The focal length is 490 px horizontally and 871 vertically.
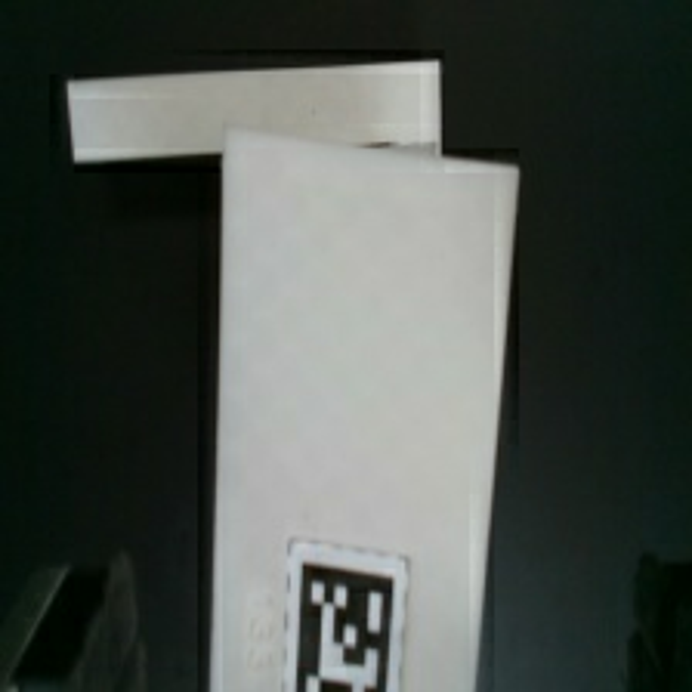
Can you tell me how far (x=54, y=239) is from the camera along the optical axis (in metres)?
0.25

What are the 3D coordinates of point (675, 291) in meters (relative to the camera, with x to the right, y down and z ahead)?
(0.189, -0.016, 0.286)

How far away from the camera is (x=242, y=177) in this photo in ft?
0.31

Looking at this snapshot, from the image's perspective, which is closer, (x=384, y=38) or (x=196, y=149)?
(x=196, y=149)

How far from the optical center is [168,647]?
28.2 centimetres

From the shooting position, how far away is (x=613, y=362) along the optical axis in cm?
28.7

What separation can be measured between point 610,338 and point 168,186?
252 millimetres

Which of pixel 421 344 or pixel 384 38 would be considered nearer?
pixel 421 344

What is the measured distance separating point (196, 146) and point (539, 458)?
214mm

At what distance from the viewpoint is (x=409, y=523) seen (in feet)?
0.33

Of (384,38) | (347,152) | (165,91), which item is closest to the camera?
(347,152)

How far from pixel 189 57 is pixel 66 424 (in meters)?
0.13

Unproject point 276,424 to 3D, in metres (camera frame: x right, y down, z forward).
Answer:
(-0.015, 0.010, 0.100)

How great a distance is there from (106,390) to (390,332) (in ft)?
0.71

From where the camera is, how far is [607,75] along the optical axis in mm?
269

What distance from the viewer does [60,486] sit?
267 millimetres

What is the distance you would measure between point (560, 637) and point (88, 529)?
280 mm

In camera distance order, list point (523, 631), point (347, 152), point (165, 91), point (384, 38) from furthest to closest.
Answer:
point (523, 631) → point (384, 38) → point (165, 91) → point (347, 152)

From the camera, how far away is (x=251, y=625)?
10.4cm

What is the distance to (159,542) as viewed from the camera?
0.903 ft

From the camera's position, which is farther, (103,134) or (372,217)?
(103,134)

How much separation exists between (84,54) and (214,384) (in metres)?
0.11

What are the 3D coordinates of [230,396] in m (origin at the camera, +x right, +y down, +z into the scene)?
(-0.025, 0.006, 0.099)
